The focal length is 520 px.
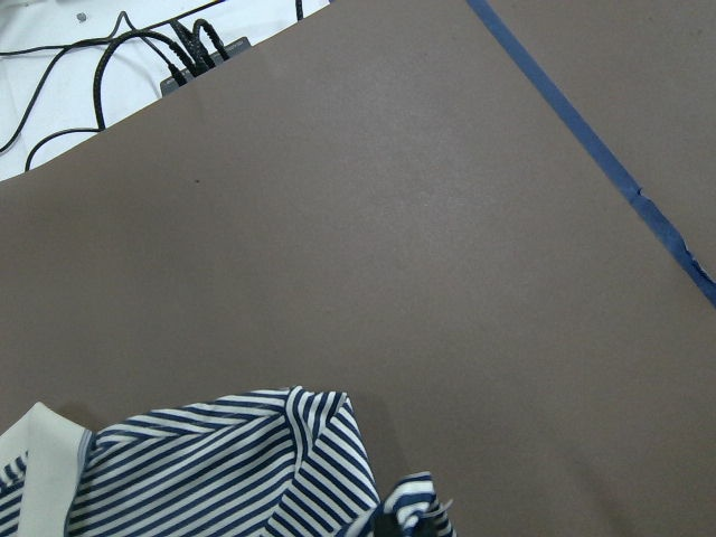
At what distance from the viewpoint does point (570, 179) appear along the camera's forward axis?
0.942 ft

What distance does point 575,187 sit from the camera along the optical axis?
0.935 ft

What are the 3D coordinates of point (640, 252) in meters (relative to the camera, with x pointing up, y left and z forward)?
(0.008, -0.145, 0.267)

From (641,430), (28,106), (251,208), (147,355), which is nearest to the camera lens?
(641,430)

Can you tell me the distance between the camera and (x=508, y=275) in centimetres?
27.6

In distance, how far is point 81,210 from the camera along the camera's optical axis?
34.3 cm

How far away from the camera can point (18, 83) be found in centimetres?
55.1

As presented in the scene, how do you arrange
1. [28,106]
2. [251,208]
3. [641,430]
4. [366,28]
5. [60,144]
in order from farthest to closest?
[28,106] > [60,144] > [366,28] > [251,208] > [641,430]

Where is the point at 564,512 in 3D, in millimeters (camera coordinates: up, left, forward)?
(-112, -93, 234)

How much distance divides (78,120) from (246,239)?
32.0cm

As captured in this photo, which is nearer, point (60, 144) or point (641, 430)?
point (641, 430)

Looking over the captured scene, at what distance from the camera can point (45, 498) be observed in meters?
0.272

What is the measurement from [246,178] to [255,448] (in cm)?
16.3

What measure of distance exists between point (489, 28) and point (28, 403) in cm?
36.2

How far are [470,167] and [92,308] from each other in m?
0.243

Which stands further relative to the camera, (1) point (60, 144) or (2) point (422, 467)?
(1) point (60, 144)

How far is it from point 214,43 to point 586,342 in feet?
1.220

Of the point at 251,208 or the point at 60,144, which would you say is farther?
the point at 60,144

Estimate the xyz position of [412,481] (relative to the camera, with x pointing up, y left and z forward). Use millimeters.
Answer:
(-74, -18, 177)

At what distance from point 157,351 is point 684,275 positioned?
28.5cm

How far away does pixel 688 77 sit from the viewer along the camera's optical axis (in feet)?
0.964

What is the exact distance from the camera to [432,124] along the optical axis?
0.315 metres

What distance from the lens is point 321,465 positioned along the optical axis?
244mm
